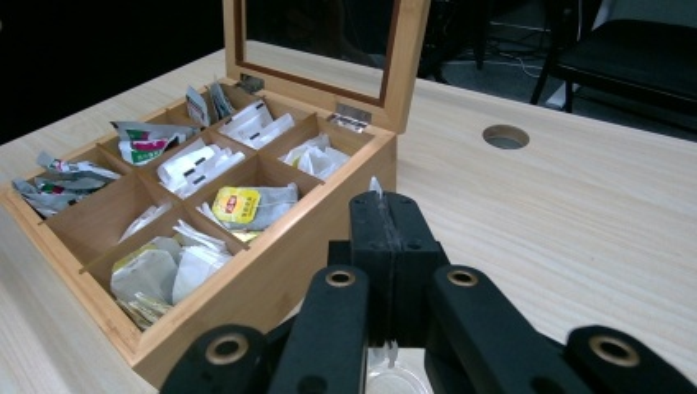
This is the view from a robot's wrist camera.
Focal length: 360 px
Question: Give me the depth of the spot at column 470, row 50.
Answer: 81.8 in

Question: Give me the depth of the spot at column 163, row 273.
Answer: 9.3 in

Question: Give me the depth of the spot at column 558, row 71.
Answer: 40.5 in

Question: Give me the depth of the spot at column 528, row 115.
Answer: 16.9 in

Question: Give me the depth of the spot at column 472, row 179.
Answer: 13.9 in

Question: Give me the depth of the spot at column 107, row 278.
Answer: 8.6 in

